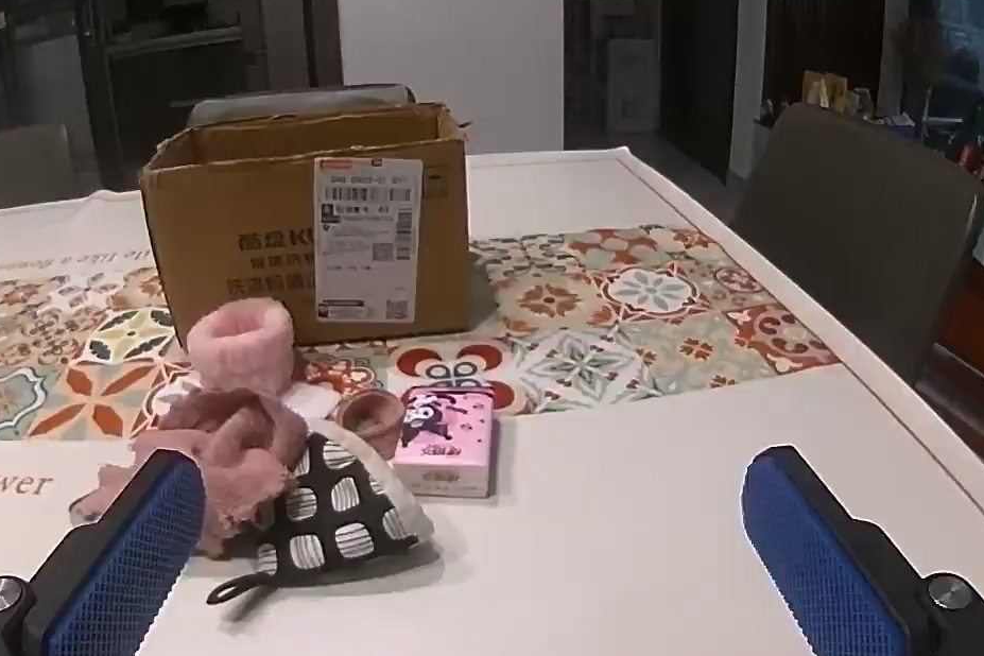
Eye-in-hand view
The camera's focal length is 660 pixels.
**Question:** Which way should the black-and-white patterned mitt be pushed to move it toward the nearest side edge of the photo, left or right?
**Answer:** Left

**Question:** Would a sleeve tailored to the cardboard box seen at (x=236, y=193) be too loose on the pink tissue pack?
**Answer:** Yes

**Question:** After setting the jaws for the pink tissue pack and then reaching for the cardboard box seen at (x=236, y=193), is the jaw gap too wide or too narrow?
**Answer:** Too narrow

